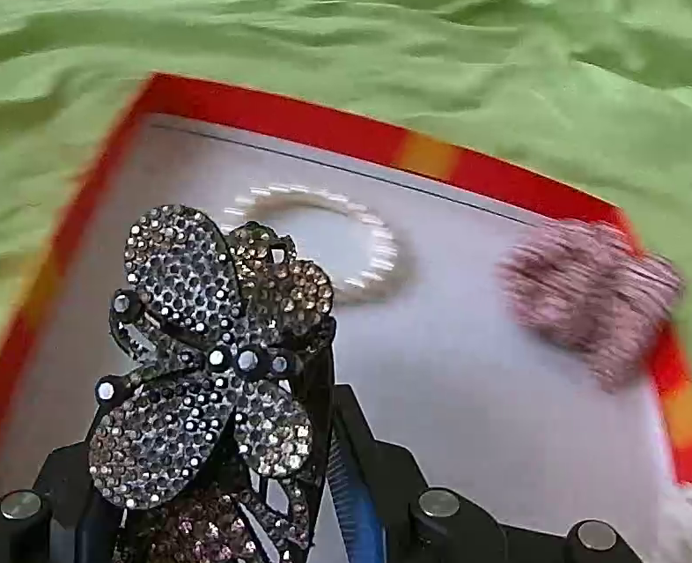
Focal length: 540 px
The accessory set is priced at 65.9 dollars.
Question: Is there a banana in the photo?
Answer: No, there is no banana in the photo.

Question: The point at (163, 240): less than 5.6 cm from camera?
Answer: no

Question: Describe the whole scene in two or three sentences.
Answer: A dark, flower-like clip covered in sparkling stones is at the front, near black gripper parts. Behind it, a white ring-shaped band and a pink scrunchie-like item rest in or on a white tray with a red and orange rim. The tray sits on crumpled light green fabric.

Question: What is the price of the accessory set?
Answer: The accessory set costs 65.9 dollars.

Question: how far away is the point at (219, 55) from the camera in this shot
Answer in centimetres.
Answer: approx. 29.7 cm

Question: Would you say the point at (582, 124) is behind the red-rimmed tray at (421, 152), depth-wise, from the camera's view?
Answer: yes

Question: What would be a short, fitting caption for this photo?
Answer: Sparkly hair clip and accessories

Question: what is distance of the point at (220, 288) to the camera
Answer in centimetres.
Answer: approx. 9.4 cm

